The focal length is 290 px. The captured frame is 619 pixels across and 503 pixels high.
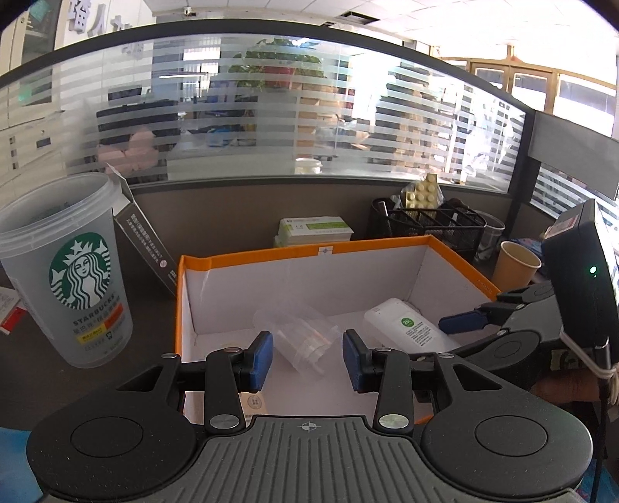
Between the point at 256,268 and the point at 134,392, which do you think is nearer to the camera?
the point at 134,392

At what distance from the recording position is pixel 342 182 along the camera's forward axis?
1.360 feet

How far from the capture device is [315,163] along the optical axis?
39.4cm

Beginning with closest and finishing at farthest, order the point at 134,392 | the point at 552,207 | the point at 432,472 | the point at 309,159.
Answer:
the point at 432,472
the point at 134,392
the point at 309,159
the point at 552,207

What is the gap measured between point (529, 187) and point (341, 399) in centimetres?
62.4

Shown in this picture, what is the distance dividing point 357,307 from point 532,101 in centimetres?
451.1

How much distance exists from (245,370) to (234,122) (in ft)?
1.088

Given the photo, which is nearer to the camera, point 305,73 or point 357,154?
point 305,73

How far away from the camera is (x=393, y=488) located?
0.040 metres

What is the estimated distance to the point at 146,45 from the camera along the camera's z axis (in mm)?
231

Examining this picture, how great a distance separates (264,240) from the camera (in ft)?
1.392

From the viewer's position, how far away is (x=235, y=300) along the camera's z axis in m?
0.287

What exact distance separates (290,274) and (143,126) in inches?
10.58

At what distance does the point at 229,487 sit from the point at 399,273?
333mm

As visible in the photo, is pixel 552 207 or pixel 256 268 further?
pixel 552 207

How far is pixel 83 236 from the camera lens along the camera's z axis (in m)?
0.183

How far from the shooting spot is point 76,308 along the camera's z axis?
0.197 m

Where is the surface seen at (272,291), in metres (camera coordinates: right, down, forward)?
(-0.039, 0.025, 0.295)

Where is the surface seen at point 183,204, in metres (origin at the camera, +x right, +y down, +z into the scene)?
(-0.173, -0.085, 0.359)

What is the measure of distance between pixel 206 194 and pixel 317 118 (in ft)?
0.601

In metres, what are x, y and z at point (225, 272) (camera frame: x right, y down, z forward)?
(-0.080, 0.005, 0.265)

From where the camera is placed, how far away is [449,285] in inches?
12.32

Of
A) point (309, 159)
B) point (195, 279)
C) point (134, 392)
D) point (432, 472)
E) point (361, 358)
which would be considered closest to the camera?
point (432, 472)
